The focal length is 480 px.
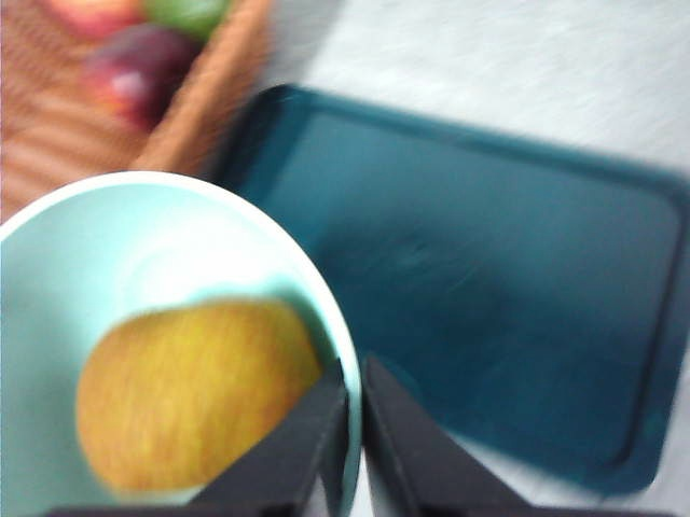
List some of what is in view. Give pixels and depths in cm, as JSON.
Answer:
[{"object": "kiwifruit", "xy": [195, 393], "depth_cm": 12.0}]

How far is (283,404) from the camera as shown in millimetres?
125

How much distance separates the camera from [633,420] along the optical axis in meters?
0.22

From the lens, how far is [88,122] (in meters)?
0.33

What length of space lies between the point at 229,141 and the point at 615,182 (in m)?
0.23

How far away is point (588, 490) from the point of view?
0.21 m

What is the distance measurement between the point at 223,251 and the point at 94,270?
39mm

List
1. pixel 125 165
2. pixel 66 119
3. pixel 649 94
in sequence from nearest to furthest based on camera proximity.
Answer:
pixel 649 94 < pixel 125 165 < pixel 66 119

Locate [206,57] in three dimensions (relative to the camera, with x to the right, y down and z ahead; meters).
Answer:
(-0.086, -0.117, 0.287)

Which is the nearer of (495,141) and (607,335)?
(607,335)

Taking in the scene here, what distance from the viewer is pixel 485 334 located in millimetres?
245

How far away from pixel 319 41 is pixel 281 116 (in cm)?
6.3

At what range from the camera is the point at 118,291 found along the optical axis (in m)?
0.15

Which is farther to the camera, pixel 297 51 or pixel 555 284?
pixel 297 51

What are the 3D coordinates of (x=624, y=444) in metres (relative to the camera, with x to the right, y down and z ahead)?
(0.121, 0.084, 0.219)

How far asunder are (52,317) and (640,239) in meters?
0.26

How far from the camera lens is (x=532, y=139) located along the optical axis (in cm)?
27.3

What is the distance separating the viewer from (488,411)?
0.23 meters
